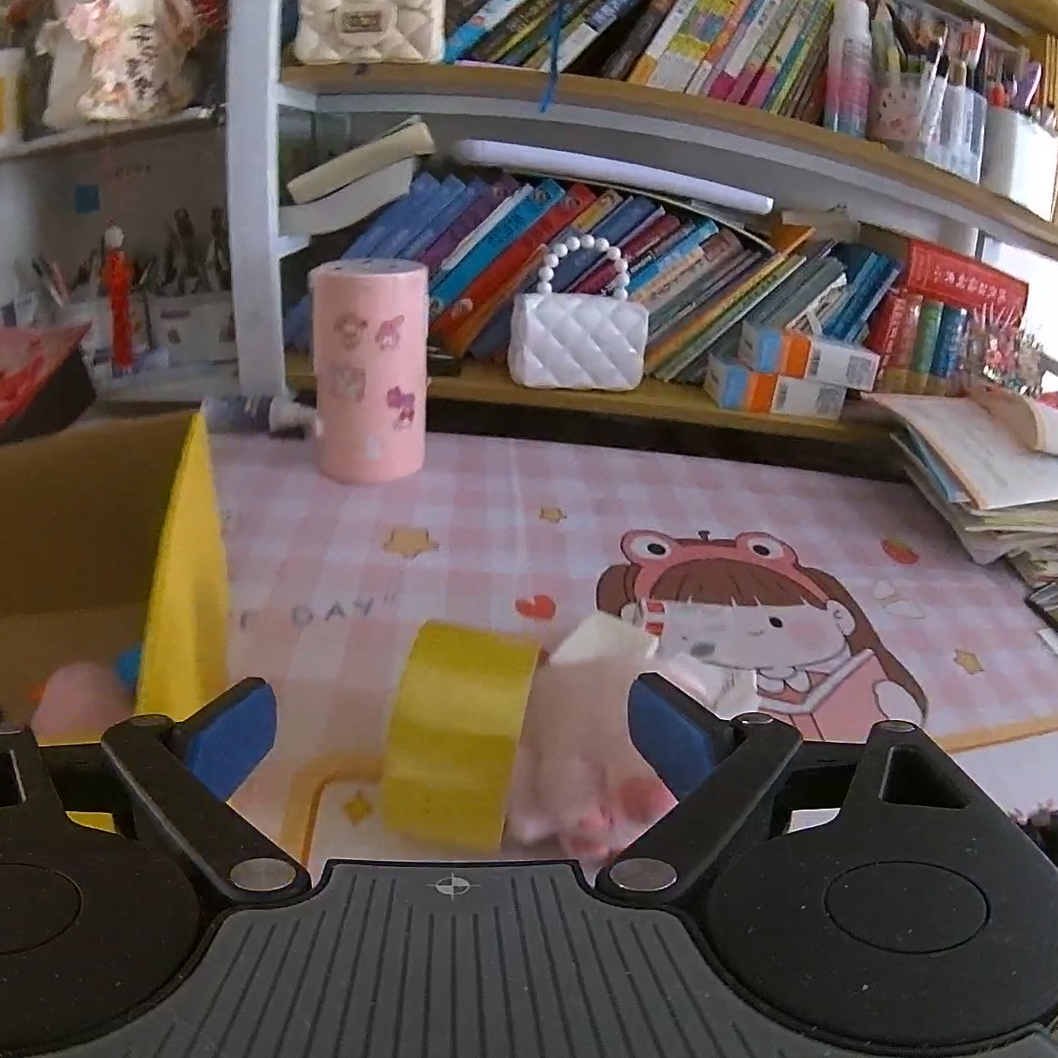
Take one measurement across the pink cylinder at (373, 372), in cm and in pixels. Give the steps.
True size ≈ 8.4 cm
Edges: (315, 374), (427, 371)
Size in pixels = sqrt((427 - 315)^2 + (374 - 371)^2) = 112 px
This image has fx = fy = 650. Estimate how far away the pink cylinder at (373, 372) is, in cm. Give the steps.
Depth = focal length * true size / size in pixels = 650 * 8.4 / 112 = 48.8 cm
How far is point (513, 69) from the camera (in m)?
0.44
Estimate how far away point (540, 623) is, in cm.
37.6
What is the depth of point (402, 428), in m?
0.49
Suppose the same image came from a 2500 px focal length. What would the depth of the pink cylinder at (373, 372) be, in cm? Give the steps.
Depth = focal length * true size / size in pixels = 2500 * 8.4 / 112 = 187.5 cm
